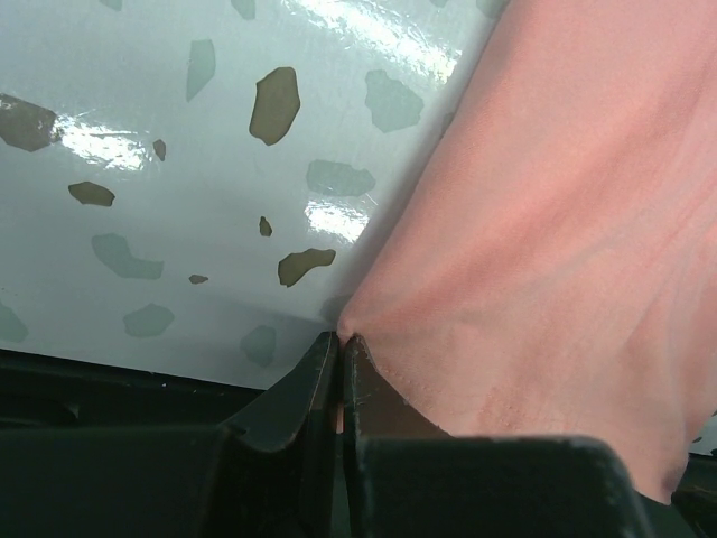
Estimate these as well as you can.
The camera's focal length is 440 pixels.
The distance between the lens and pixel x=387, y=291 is 14.4 cm.
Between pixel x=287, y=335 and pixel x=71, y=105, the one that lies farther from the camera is pixel x=287, y=335.
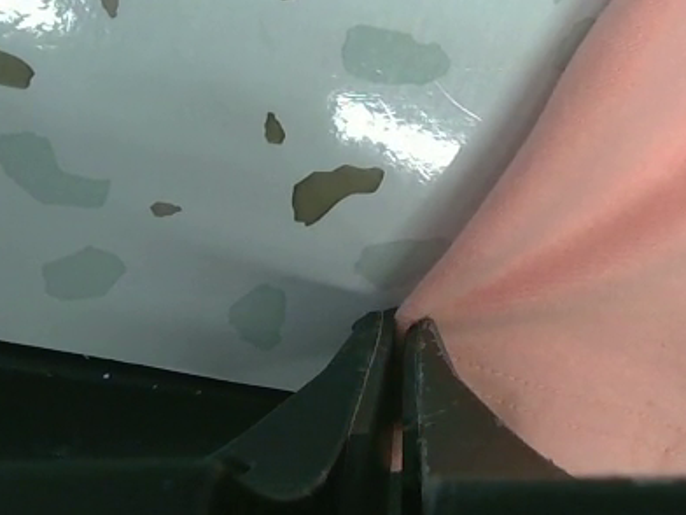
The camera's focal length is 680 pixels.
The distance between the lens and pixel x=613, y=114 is 13.3 cm.
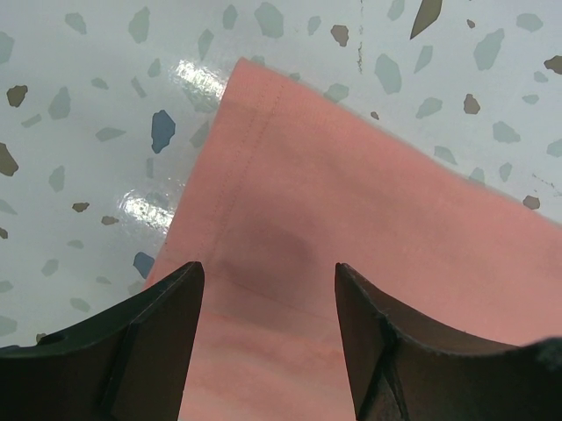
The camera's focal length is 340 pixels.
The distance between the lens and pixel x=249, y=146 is 17.6 cm.
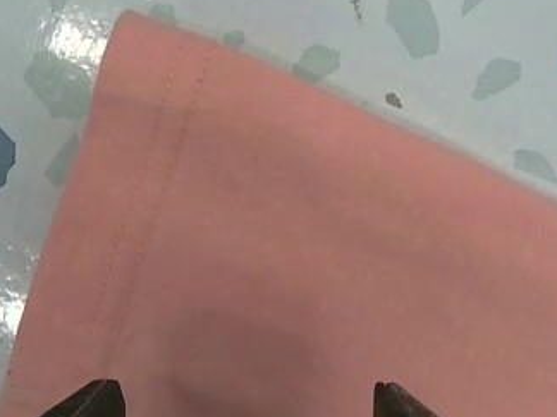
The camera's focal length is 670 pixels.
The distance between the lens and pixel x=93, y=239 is 18.5 cm.
